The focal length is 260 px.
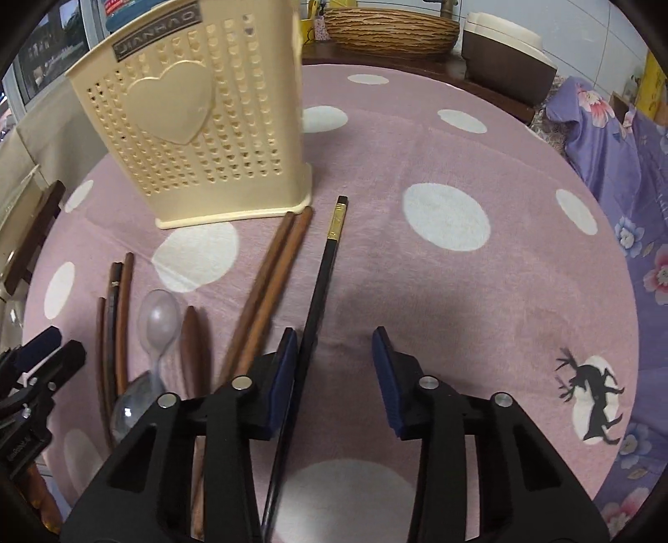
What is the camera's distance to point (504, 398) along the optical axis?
6.4cm

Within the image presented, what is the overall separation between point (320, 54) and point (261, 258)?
65.7 cm

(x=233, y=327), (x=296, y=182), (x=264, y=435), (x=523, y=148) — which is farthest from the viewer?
(x=523, y=148)

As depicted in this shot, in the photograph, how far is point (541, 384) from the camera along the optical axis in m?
0.10

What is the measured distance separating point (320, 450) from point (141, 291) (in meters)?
0.16

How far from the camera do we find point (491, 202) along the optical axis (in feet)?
0.60

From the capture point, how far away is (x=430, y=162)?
20.8cm

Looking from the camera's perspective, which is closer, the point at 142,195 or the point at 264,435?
the point at 264,435

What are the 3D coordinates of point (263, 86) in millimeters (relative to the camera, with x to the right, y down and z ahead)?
(-34, -87, 96)

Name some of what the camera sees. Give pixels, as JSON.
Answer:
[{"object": "gold band", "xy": [337, 222]}]

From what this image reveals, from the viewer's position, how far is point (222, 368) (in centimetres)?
11.4

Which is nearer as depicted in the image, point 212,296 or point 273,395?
point 273,395

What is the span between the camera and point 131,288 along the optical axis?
14.6 cm

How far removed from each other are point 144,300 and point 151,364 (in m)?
0.04

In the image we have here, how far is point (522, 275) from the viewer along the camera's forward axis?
14.5cm

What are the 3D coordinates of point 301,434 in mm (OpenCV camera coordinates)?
(-16, 78, 104)

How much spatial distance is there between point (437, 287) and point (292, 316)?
0.09m

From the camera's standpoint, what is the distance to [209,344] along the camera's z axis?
12.7 centimetres
